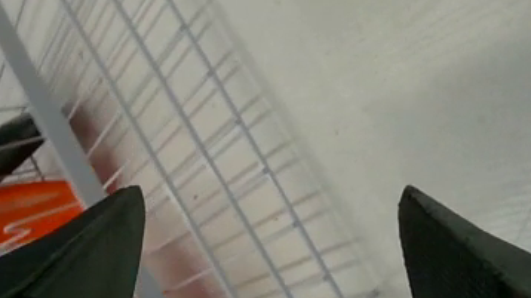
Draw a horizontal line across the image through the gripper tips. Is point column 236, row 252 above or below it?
below
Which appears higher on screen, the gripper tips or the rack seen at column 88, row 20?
the rack seen at column 88, row 20
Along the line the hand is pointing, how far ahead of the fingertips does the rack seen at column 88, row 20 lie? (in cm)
24.0 cm
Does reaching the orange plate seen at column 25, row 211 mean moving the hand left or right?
left
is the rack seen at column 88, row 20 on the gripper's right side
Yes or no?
no
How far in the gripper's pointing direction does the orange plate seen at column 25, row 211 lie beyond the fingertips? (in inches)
5.2 in
